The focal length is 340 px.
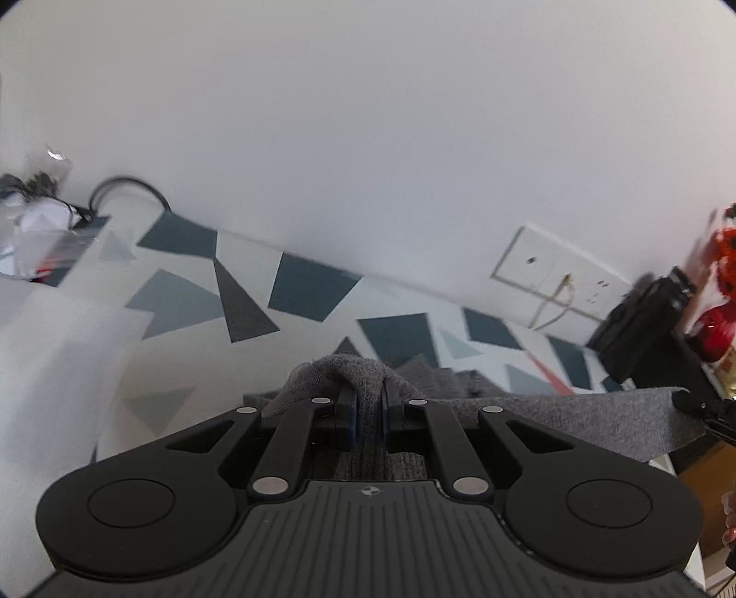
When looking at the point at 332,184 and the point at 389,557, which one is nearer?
the point at 389,557

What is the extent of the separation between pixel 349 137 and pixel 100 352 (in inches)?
13.70

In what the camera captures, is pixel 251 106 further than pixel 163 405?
Yes

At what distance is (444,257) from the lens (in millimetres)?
470

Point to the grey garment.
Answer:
[552, 414]

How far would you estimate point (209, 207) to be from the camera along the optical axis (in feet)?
1.343

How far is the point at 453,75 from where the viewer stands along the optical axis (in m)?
0.323

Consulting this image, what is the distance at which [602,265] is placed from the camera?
0.482 metres

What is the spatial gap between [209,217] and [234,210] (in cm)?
3.9

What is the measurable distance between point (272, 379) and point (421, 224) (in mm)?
275

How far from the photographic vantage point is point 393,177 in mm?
401

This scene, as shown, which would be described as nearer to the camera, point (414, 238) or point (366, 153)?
point (366, 153)

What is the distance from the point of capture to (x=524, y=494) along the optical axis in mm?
54

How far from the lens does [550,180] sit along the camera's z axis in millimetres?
400

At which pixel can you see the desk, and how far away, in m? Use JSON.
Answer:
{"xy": [193, 368], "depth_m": 0.264}

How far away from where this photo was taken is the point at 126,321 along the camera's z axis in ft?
0.877

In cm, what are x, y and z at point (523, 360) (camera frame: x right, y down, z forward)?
(22.6, 8.3, 45.9)

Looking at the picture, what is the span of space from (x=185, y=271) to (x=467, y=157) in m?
0.361

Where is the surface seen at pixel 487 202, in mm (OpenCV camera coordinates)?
(157, -135, 421)
